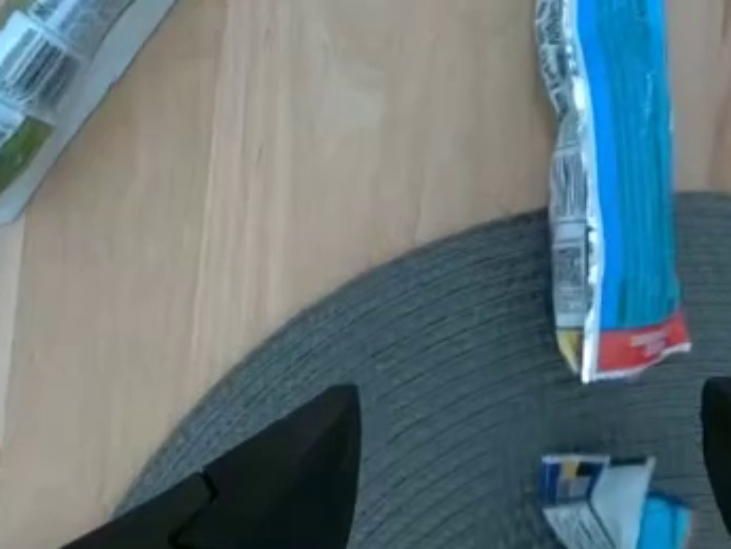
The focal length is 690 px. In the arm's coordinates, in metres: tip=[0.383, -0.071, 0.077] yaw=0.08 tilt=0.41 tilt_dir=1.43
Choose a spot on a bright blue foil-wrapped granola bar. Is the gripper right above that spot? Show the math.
Bright blue foil-wrapped granola bar: pixel (613, 211)
Where the gripper would land: (469, 365)
Error right in the image ≈ 0.032 m
Error up in the image ≈ 0.040 m
Image right, in the arm's axes = (cos(yaw), sin(yaw)) = (cos(0.08), sin(0.08)) = (0.997, 0.080)
Image up, in the arm's axes = (-sin(yaw), cos(yaw)) = (-0.080, 0.997)
Move = error right × image right + error up × image up = 0.032 × (0.997, 0.080) + 0.040 × (-0.080, 0.997) = (0.029, 0.042) m
New position = tip + move = (0.383, -0.071) + (0.029, 0.042) = (0.412, -0.029) m
Distance to move = √(0.029² + 0.042²) = 0.051 m
Lined up (within 0.02 m)? 0.051 ≥ 0.02, so no
